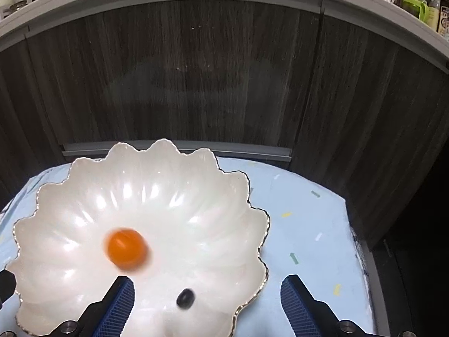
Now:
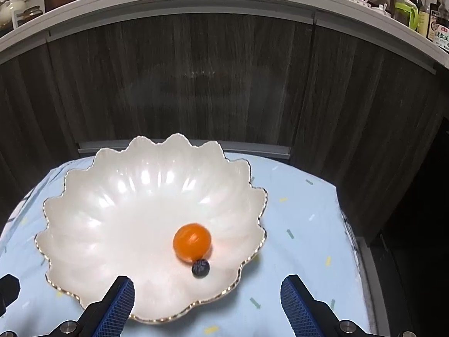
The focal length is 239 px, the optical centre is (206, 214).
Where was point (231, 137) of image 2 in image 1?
[226, 135]
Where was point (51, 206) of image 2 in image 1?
[22, 229]
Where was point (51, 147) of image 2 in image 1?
[35, 149]
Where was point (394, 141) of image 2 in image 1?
[402, 143]
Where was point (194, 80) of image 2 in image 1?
[185, 74]
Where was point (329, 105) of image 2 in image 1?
[337, 103]
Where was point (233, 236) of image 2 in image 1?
[228, 265]
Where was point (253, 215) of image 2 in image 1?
[252, 242]
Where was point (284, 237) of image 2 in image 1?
[287, 261]
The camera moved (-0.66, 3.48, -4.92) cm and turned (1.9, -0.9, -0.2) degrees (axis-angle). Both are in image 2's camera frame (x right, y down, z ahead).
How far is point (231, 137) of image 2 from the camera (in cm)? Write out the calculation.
Same point in image 1: (226, 135)
Lens distortion: small
With the camera's turn undone = (226, 135) rotated by (-1.9, 0.9, 0.2) degrees = (230, 144)
Parallax in y = 144 - 137 = 7 px, too small to triangulate
Depth ≈ 54.9 cm
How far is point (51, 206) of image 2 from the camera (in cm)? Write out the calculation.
Same point in image 1: (22, 229)
Lens distortion: too large to triangulate
Depth ≈ 27.2 cm
